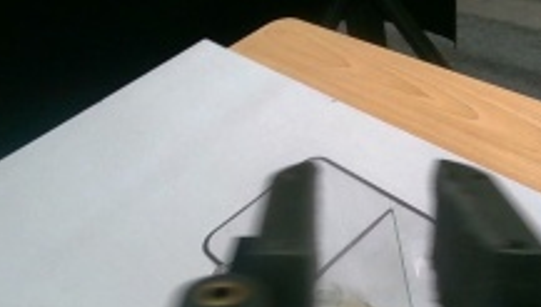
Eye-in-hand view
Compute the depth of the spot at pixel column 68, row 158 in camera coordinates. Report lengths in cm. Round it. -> 47 centimeters.
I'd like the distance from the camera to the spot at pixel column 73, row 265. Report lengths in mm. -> 368 millimeters.
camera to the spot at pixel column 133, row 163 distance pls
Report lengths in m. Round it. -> 0.44 meters.
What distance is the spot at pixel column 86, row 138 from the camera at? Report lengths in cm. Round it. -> 49 centimeters.
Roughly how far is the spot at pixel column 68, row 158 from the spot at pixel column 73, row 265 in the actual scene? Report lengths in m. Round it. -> 0.13 meters.
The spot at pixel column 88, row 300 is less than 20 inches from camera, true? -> Yes.
